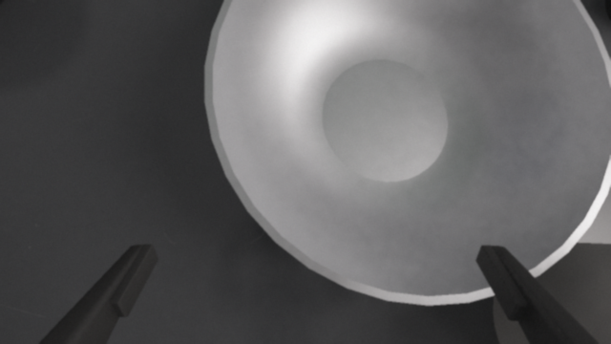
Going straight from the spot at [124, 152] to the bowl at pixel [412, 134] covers 150 millimeters.
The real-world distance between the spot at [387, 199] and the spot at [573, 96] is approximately 96 millimeters.
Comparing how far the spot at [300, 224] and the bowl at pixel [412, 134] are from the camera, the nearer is the spot at [300, 224].
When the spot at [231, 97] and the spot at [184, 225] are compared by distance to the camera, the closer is the spot at [231, 97].
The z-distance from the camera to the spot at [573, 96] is 147 millimeters.
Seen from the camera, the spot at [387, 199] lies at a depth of 164 millimeters.
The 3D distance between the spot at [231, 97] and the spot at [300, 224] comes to 61 millimeters.
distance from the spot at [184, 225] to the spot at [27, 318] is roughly 79 millimeters
